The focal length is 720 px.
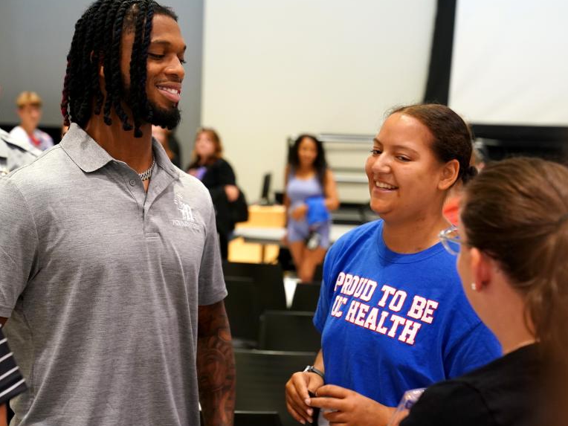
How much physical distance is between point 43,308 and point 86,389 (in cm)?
19

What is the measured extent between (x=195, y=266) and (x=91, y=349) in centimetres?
30

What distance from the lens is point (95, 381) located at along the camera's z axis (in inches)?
57.1

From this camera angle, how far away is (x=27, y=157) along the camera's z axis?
2919mm

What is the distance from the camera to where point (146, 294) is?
4.91 feet

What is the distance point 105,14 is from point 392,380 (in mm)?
1022

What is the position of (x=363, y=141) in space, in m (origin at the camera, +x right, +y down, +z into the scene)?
(1.11, -1.00, 10.10)

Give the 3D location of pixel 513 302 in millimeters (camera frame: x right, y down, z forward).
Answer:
(324, 126, 1023)

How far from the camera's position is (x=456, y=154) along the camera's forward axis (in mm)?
1731

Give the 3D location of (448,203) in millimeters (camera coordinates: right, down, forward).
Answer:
(397, -23, 1747)

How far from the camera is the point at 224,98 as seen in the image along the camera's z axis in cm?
1023

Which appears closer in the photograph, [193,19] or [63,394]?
[63,394]

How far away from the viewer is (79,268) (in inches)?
56.5

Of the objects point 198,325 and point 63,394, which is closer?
point 63,394

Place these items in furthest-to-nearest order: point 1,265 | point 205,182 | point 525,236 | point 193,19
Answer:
1. point 193,19
2. point 205,182
3. point 1,265
4. point 525,236

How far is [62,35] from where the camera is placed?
393 inches

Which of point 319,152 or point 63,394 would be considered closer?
point 63,394

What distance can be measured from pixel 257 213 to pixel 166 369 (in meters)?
7.15

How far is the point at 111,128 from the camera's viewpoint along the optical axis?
1.58 m

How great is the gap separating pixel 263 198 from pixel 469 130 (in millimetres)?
7792

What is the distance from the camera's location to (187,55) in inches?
387

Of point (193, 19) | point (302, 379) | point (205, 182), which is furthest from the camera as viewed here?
point (193, 19)

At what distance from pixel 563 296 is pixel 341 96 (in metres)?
9.43
